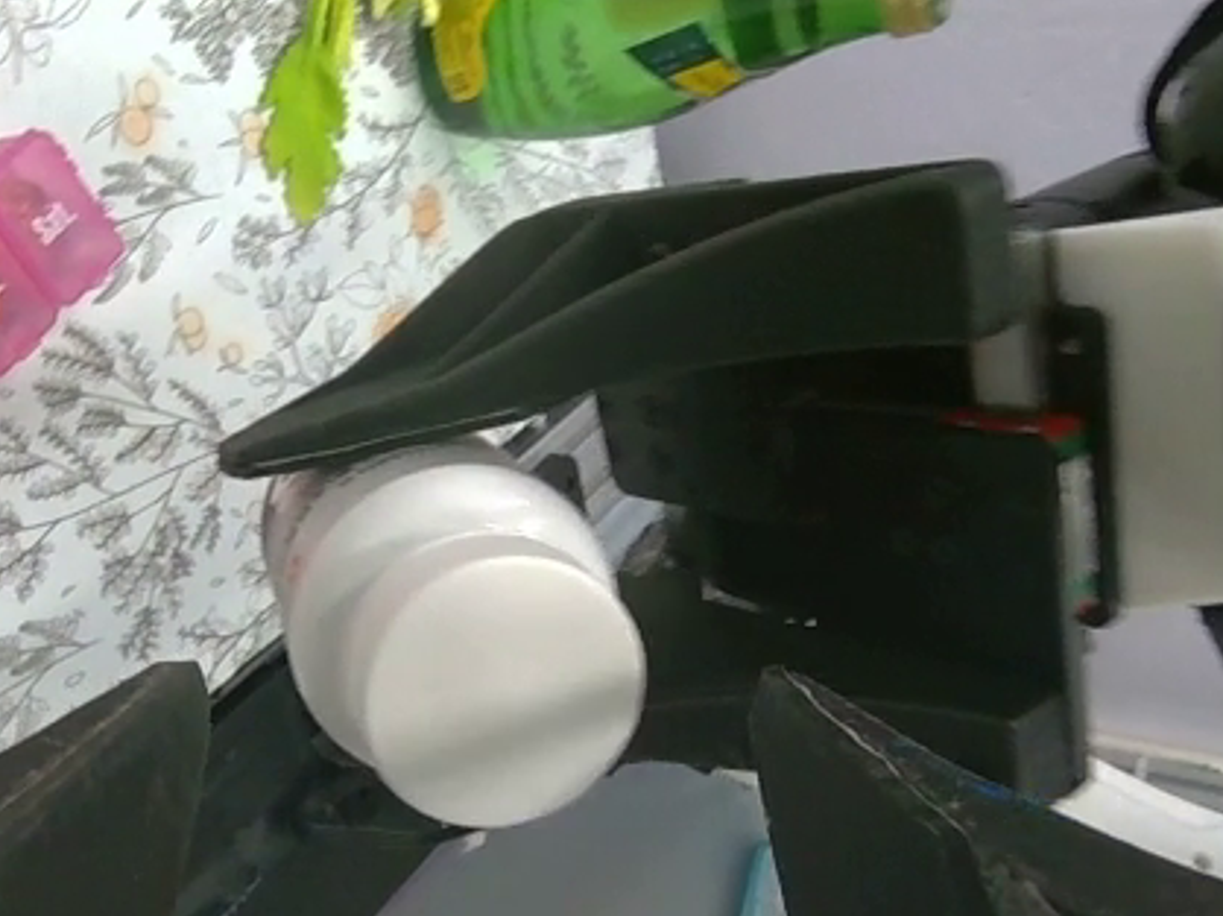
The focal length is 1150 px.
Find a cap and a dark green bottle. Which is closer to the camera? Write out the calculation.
Cap: pixel (466, 668), depth ≈ 14.7 cm
Dark green bottle: pixel (671, 27), depth ≈ 38.0 cm
Comparison: 14.7 < 38.0
Closer: cap
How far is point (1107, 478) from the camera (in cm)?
16.6
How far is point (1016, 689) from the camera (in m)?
0.173
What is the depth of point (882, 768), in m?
0.106
